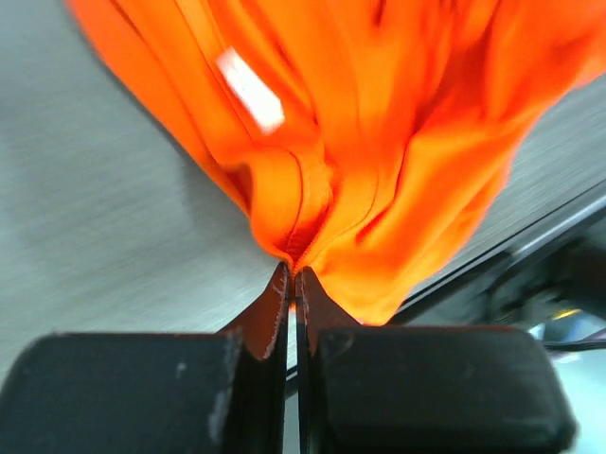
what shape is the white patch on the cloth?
Roughly a rectangle.

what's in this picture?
A dark two-fingered gripper is pinching a piece of bright orange fabric over a grey surface.

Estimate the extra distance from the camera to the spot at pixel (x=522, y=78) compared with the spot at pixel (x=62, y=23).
Around 7.1 centimeters

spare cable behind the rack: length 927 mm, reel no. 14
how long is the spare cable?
927 mm

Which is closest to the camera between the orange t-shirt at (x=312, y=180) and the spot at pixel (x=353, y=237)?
The orange t-shirt at (x=312, y=180)

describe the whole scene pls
A crumpled orange cloth with a small white patch fills the upper part of the view, over a smooth grey surface. Two dark gripper fingers come up from the bottom edge and meet at the cloth. The right side past the surface's edge is dark and blurry, with a few small bits of colour.

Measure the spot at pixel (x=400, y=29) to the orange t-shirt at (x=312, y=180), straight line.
Around 8.8 centimeters

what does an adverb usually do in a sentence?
It modifies a verb, an adjective or another adverb, often saying how, when or where.

